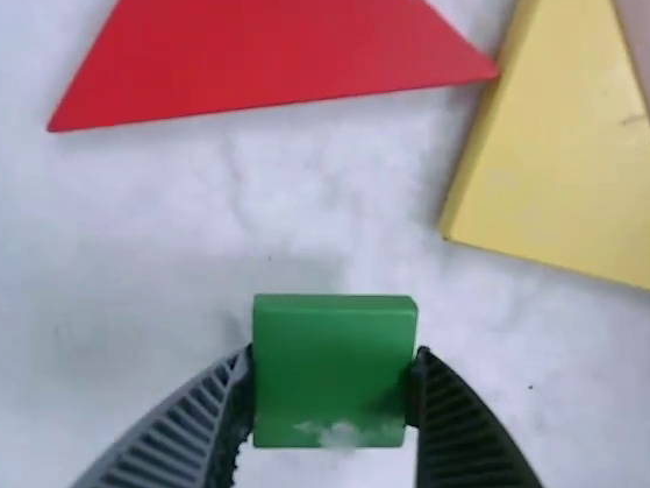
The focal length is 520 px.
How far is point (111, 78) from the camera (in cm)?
10.7
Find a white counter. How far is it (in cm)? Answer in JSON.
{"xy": [104, 288], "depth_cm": 13.4}
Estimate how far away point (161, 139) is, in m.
0.119
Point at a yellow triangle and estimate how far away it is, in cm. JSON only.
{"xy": [579, 148], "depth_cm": 11.1}
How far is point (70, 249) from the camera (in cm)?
12.9
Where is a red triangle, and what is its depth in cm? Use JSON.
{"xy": [266, 55], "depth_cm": 10.5}
